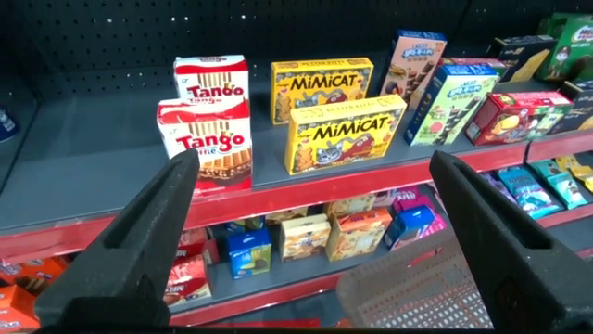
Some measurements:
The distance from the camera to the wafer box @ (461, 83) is 458 millimetres.
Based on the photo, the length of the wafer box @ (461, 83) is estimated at 154 millimetres.
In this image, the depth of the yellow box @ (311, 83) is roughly 521 millimetres.
